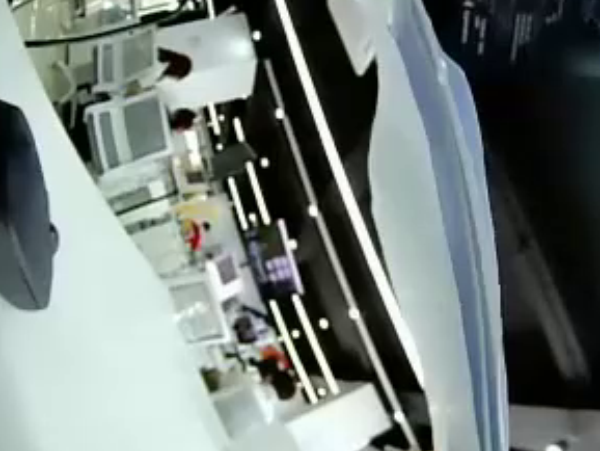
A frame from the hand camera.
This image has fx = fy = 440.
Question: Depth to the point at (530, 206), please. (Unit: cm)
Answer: The camera sees the point at (530, 206) at a depth of 258.6 centimeters.

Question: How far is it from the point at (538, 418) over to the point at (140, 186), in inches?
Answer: The vector from the point at (538, 418) to the point at (140, 186) has a length of 149.7 inches.

